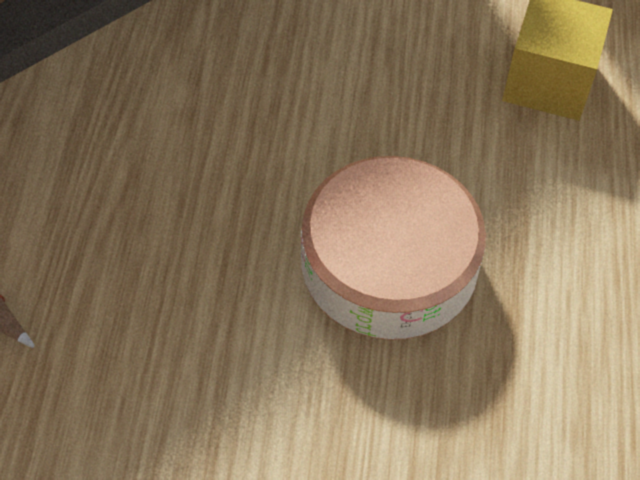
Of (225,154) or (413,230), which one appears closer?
(413,230)

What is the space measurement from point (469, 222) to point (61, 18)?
0.248m

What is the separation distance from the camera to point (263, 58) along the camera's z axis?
0.630 m

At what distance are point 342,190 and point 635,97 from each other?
184mm

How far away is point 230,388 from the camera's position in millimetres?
527

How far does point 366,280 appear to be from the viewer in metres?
0.518

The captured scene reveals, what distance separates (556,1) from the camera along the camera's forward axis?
0.600 metres

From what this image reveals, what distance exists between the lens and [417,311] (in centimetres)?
51.6

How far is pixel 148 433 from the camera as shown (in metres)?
0.515

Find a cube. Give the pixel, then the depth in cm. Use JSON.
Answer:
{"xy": [557, 56], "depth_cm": 58.0}

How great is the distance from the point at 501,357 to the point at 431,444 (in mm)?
55

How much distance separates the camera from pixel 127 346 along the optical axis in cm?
53.7

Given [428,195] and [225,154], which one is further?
[225,154]

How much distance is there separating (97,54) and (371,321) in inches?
8.83

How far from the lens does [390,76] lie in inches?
24.62

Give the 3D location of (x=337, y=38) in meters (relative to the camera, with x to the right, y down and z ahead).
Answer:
(0.010, -0.111, 0.639)

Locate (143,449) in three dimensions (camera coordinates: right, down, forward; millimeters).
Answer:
(-77, 92, 511)
